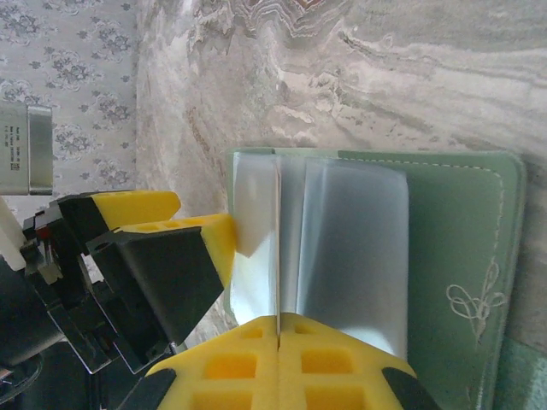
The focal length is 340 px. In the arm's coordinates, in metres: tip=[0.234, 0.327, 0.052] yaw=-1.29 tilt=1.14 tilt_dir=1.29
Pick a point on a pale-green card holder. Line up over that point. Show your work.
Pale-green card holder: pixel (461, 256)
Going straight down, the gripper lands at: (355, 316)
Error right in the picture ≈ 0.033 m
Error up in the picture ≈ 0.021 m
Picture right, in the arm's axes = (cos(yaw), sin(yaw)) = (cos(-1.29), sin(-1.29)) = (0.277, -0.961)
Picture up, in the arm's axes = (-sin(yaw), cos(yaw)) = (0.961, 0.277)
Move = error right × picture right + error up × picture up = 0.033 × (0.277, -0.961) + 0.021 × (0.961, 0.277) = (0.029, -0.026) m
New position = tip + move = (0.234, 0.327) + (0.029, -0.026) = (0.263, 0.301) m
Distance to move = √(0.029² + (-0.026)²) = 0.039 m
Lined up before moving (within 0.02 m)? 0.039 ≥ 0.02, so no
